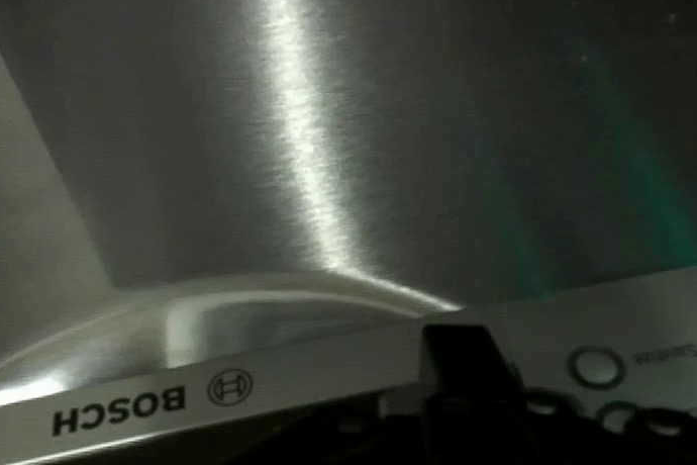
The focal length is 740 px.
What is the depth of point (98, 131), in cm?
32.4
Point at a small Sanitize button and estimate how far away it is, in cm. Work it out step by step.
Pixel: (596, 367)
Opposite edges: (567, 367), (624, 367)
Apparent span = 624 - 567 = 57 px
Physical span ≈ 1.3 cm
Distance from the camera = focal length · physical span / apparent span = 740 · 1.3 / 57 = 16.9 cm
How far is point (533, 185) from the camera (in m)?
0.252
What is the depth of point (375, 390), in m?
0.180
